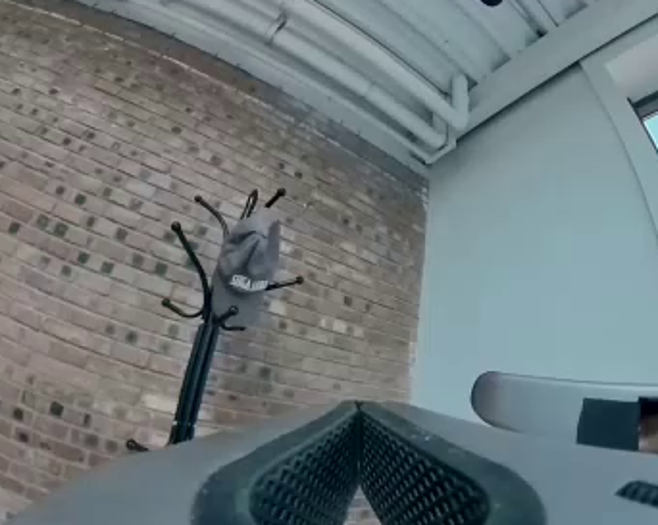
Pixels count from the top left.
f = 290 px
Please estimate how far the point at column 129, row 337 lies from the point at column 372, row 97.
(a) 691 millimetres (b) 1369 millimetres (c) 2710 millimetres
b
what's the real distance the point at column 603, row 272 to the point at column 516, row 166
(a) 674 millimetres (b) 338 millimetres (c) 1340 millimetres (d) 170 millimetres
a
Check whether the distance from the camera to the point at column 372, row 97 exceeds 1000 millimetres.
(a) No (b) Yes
b
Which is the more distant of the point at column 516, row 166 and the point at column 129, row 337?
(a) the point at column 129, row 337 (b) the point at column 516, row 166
b
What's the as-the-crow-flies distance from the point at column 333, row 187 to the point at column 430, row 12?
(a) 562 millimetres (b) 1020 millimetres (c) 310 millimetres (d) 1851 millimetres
b
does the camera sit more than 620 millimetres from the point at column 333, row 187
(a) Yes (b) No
a
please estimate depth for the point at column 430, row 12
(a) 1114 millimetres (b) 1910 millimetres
a
